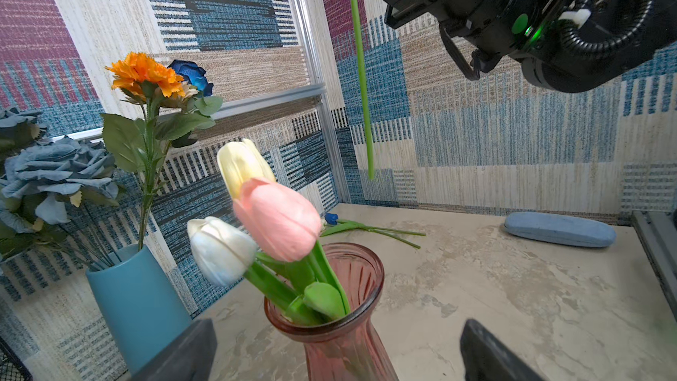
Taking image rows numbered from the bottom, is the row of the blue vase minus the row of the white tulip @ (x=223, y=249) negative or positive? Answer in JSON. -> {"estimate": "negative"}
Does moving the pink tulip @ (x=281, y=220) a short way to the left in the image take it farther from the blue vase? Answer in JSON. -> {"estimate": "no"}
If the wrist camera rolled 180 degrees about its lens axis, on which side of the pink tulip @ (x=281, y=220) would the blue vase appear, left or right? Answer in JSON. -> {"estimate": "right"}
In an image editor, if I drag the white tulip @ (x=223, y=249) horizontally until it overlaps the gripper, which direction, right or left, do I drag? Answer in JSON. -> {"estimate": "right"}
